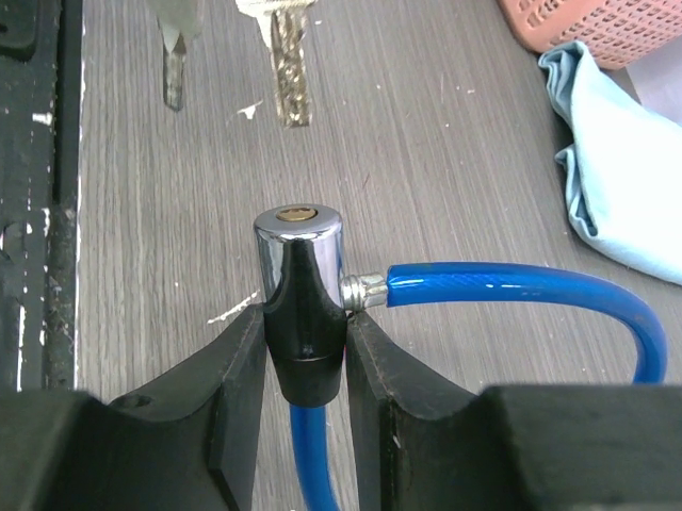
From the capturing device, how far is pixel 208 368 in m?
0.090

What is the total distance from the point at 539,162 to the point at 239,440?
0.454 m

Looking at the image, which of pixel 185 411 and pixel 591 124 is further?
pixel 591 124

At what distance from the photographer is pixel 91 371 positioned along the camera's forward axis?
0.199 m

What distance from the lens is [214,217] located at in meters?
0.259

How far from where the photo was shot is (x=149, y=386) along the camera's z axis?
0.081 metres

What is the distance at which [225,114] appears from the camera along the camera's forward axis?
288mm

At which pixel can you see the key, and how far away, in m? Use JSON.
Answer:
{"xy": [291, 66], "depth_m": 0.103}

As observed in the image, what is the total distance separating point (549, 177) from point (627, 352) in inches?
7.03

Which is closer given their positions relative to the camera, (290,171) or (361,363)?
(361,363)

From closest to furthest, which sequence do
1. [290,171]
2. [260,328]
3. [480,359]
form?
[260,328] < [290,171] < [480,359]

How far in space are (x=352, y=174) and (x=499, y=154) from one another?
178 mm

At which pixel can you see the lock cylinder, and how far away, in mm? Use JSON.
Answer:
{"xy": [296, 256], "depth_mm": 116}

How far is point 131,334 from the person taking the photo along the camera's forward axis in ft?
0.702

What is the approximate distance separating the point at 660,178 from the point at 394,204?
1.090 feet

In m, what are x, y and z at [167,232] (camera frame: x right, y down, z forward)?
(-0.093, -0.012, 0.241)

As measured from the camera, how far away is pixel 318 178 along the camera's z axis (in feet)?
1.016

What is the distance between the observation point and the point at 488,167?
0.418 meters

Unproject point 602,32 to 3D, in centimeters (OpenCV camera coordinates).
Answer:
(28.3, -24.2, 51.6)
